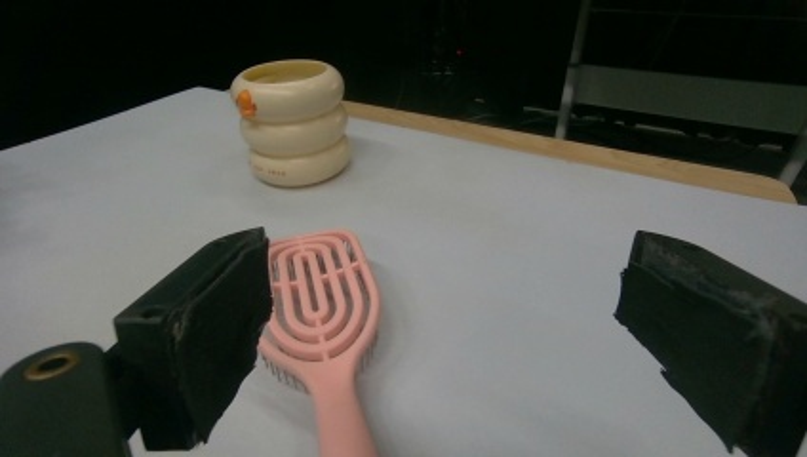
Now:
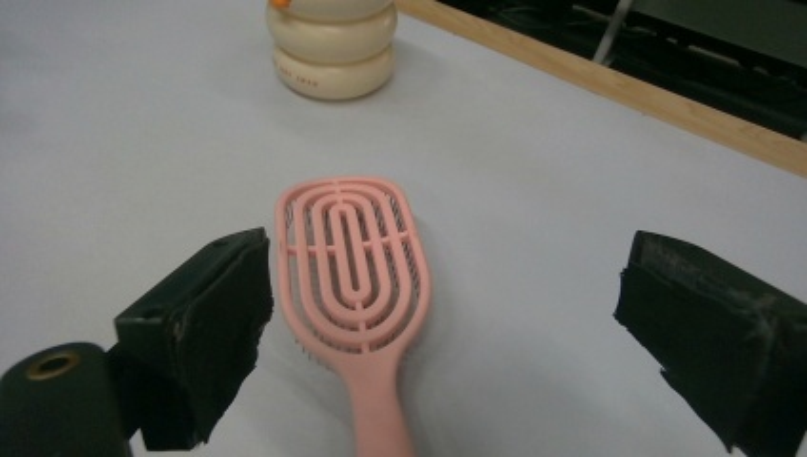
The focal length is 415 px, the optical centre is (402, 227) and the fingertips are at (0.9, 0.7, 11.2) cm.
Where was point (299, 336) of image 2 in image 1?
[269, 353]
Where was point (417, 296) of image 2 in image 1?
[368, 309]
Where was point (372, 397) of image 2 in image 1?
[332, 397]
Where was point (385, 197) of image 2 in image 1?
[341, 241]
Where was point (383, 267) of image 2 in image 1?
[339, 291]
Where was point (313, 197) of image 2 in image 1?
[279, 249]
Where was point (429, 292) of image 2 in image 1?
[378, 304]
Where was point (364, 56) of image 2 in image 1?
[322, 146]
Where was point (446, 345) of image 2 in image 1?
[405, 357]
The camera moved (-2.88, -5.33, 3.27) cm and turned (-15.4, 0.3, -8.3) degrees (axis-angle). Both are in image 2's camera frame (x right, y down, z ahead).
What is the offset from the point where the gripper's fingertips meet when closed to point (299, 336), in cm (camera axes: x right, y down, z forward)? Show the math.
Same point in image 1: (269, 353)
Lens distortion: small
With the camera's turn undone = (269, 353) rotated by (15.4, -0.3, 8.3) degrees = (263, 219)
Parallax in y = 219 − 336 = -117 px
Pixels from centre = 219 − 227 = -8 px
Depth = (focal length × move down − pixels from centre × move ahead) / parallax = (415 × (-5.33) − (-8) × 3.27) / (-117) = (-2211.95 − (-26.16)) / (-117) = -2185.79 / (-117) = 18.7 cm
Right of the camera = (x − centre x) × depth / focal length = (299 − 402) × 18.7 / 415 = -4.6 cm
Down from the camera = (y − centre y) × depth / focal length = (336 − 227) × 18.7 / 415 = 4.9 cm
From the fingertips = (right, down, depth) − fingertips = (-4.6, 4.9, 18.7) − (0.9, 0.7, 11.2) = (-5.5, 4.2, 7.5) cm
Would closing now pinch that exact spot? no
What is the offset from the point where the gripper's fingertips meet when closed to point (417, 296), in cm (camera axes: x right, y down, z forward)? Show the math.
Same point in image 1: (368, 309)
Lens distortion: small
With the camera's turn undone = (368, 309) rotated by (15.4, -0.3, 8.3) degrees = (363, 191)
Parallax in y = 191 − 296 = -105 px
Pixels from centre = 191 − 227 = -36 px
Depth = (focal length × move down − pixels from centre × move ahead) / parallax = (415 × (-5.33) − (-36) × 3.27) / (-105) = (-2211.95 − (-117.72)) / (-105) = -2094.23 / (-105) = 19.9 cm
Right of the camera = (x − centre x) × depth / focal length = (417 − 402) × 19.9 / 415 = 0.7 cm
Down from the camera = (y − centre y) × depth / focal length = (296 − 227) × 19.9 / 415 = 3.3 cm
From the fingertips = (right, down, depth) − fingertips = (0.7, 3.3, 19.9) − (0.9, 0.7, 11.2) = (-0.2, 2.6, 8.7) cm
Would closing now pinch that exact spot? no
